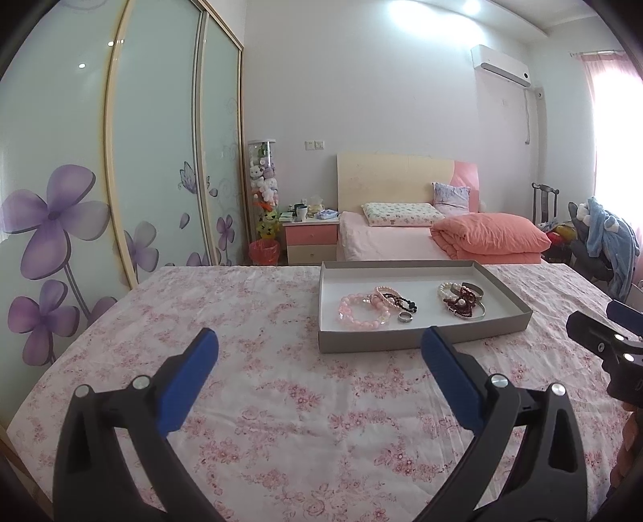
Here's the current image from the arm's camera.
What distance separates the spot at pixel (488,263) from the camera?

112.5 cm.

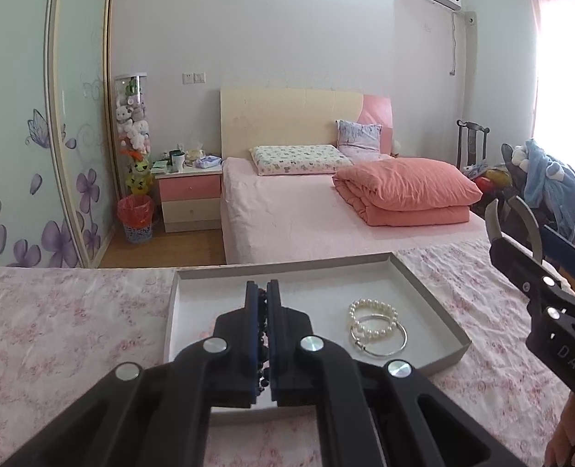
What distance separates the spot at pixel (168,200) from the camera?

182.3 cm.

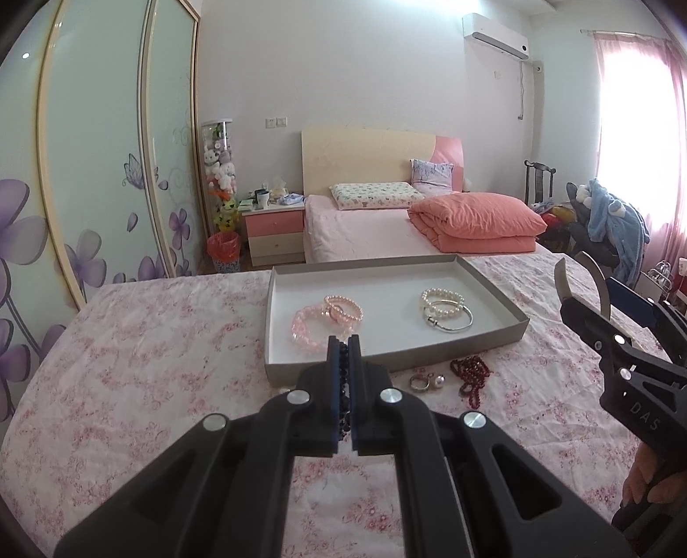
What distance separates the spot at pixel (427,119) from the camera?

204.7 cm.

